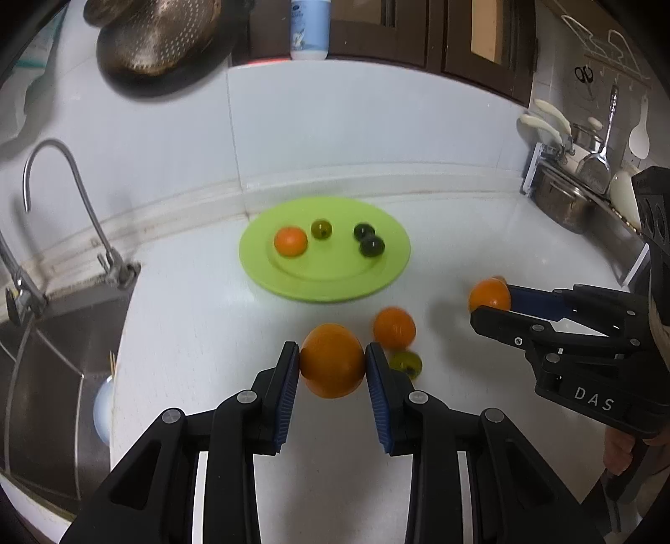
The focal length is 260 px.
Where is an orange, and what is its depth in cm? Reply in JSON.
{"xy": [331, 354], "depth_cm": 10.9}
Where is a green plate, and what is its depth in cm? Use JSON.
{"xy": [331, 273], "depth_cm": 29.7}
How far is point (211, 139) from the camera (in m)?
0.31
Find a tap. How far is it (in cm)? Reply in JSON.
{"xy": [119, 274], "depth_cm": 29.1}
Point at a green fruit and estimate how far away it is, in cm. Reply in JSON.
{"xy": [405, 361], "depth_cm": 19.6}
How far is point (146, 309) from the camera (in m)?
0.26
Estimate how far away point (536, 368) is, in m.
0.09
